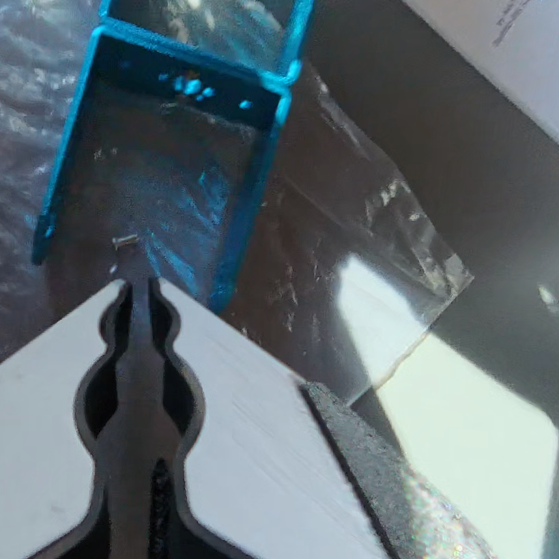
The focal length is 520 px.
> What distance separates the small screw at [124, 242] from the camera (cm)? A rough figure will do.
approximately 16 centimetres
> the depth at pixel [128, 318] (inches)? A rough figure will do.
approximately 5 inches
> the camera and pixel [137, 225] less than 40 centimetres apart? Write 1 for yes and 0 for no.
1
